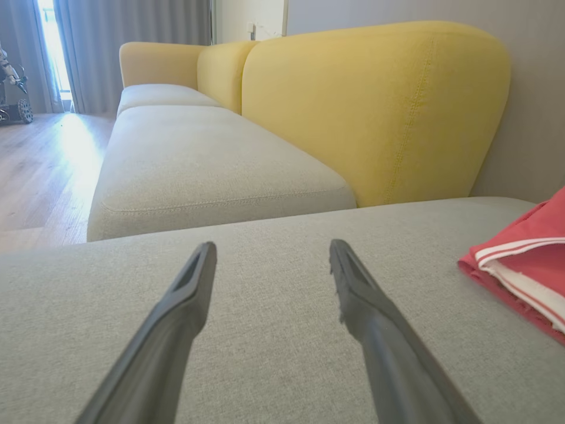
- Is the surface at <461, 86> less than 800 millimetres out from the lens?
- Yes
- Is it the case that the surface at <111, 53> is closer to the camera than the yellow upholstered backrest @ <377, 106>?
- No
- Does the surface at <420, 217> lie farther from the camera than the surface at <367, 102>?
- No
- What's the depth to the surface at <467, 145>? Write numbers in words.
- Six hundred seventy-three millimetres
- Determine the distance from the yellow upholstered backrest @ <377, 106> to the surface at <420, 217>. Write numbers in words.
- Three hundred sixteen millimetres
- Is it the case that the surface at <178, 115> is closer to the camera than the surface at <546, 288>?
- No
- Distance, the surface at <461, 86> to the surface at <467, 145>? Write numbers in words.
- One hundred forty-four millimetres
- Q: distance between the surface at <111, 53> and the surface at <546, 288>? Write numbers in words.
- Three thousand seven hundred ninety-one millimetres
